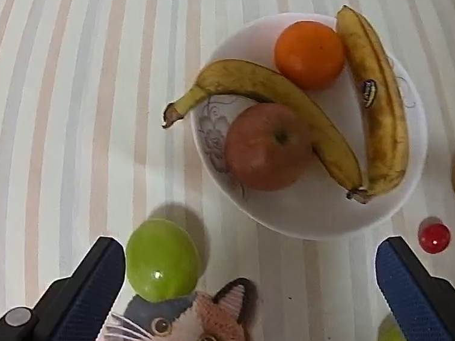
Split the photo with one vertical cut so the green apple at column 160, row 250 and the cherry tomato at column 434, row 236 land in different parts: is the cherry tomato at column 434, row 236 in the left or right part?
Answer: right
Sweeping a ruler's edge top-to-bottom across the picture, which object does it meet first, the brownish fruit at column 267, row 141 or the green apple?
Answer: the brownish fruit
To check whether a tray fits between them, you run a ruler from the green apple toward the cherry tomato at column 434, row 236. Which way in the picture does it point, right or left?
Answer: right
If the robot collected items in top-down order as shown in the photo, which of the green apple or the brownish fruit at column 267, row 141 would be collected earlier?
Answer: the brownish fruit
